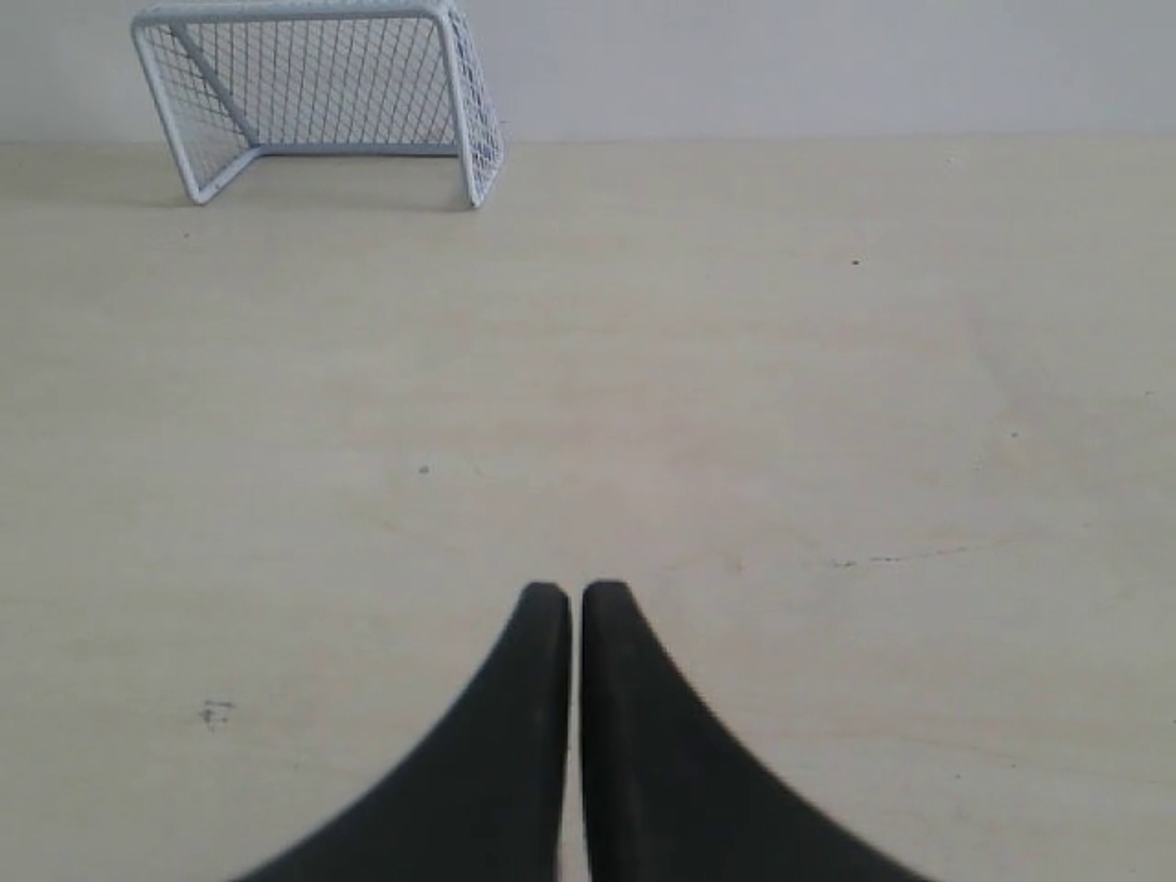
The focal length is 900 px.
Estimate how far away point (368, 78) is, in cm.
64.0
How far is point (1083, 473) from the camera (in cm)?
37.0
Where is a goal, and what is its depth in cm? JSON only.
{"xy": [291, 78], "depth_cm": 64.6}
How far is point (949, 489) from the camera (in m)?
0.37
